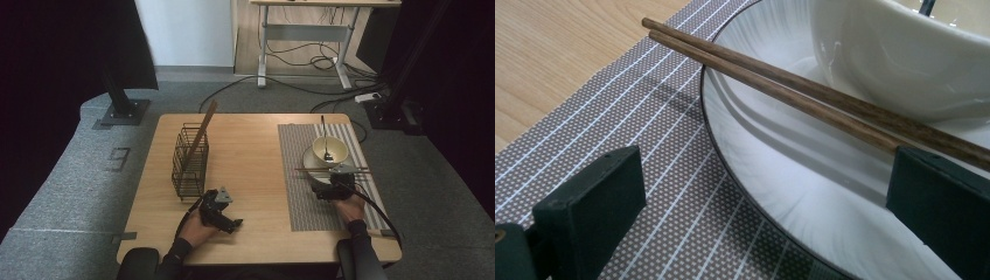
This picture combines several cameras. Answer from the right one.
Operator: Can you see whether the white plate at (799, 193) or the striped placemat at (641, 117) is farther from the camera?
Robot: striped placemat
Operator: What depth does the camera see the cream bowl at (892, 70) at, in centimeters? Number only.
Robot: 8.6
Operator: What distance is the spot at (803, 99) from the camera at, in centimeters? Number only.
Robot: 10.6
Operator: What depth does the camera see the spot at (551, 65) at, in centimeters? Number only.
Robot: 15.8
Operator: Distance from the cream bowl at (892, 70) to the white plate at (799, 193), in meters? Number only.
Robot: 0.058
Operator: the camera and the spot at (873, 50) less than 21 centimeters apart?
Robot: Yes
